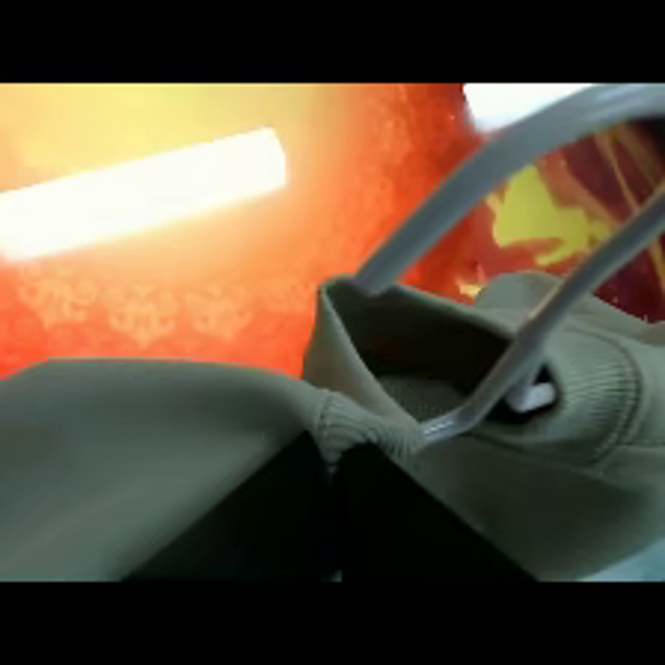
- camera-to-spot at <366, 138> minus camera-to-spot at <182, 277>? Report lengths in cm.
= 8.3
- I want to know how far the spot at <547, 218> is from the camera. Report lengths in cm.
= 68.5
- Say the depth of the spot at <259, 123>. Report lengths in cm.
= 60.0
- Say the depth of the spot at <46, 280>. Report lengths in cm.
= 51.4
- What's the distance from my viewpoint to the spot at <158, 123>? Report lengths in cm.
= 56.6
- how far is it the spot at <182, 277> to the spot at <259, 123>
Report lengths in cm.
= 15.3
